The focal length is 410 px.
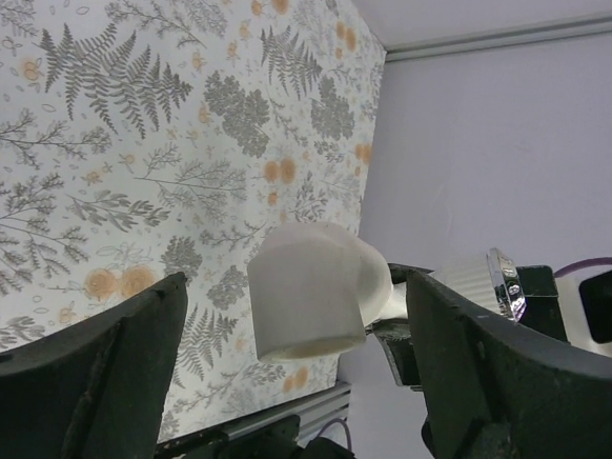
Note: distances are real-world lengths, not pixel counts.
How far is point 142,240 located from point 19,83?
173mm

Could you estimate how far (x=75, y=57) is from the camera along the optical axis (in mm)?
348

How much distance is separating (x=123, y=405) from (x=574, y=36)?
0.915m

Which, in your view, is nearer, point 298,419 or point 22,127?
point 22,127

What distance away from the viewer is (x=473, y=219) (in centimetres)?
78.8

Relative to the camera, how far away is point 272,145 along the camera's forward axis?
1.924 feet

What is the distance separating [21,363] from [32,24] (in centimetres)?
34.6

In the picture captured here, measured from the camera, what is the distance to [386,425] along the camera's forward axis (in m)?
0.837

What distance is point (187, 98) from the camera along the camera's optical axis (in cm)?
45.3

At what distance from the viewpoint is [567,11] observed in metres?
0.707

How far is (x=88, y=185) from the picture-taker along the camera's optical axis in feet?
1.212

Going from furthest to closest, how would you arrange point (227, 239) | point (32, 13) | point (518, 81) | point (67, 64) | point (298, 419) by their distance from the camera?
1. point (518, 81)
2. point (298, 419)
3. point (227, 239)
4. point (67, 64)
5. point (32, 13)

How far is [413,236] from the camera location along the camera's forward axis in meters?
0.840

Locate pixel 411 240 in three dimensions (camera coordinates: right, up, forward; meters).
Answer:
(0.215, -0.023, 0.841)

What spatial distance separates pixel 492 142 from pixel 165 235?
63.8cm

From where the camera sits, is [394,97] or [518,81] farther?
[394,97]

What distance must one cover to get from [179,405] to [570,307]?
420mm

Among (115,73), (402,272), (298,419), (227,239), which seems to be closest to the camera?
(402,272)

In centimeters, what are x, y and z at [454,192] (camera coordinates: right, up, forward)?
(29.2, 7.3, 81.2)

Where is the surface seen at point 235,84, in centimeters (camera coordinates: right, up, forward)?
(-8.8, 18.0, 51.1)

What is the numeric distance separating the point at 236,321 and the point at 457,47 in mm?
693

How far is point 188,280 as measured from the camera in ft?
1.572

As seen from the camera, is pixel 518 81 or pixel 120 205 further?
pixel 518 81
